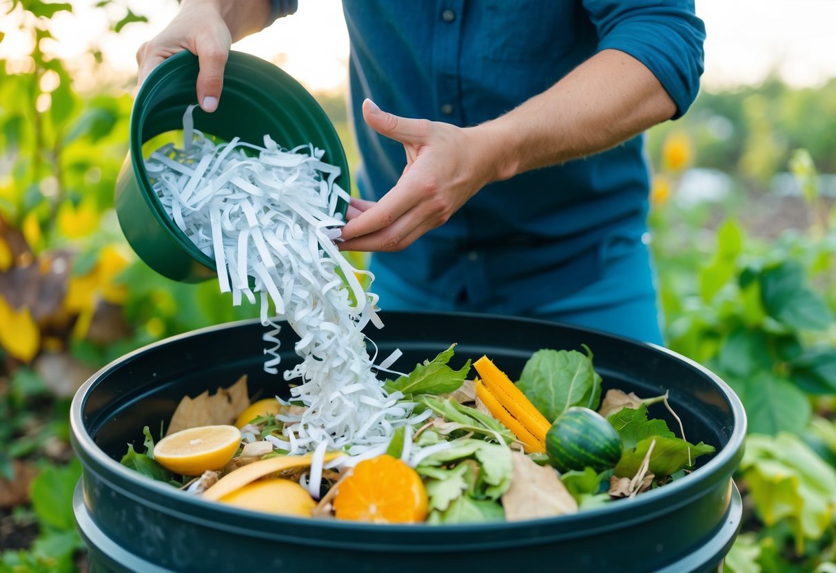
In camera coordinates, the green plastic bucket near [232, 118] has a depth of one hundred twenty-five centimetres.
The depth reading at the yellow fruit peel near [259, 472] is ninety-eight centimetres.
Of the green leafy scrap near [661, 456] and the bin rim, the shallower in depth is the bin rim.
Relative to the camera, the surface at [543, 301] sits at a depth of one hundred forty-five centimetres.
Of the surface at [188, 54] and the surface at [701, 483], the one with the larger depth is the surface at [188, 54].
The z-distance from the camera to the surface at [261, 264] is one hundred eleven centimetres.
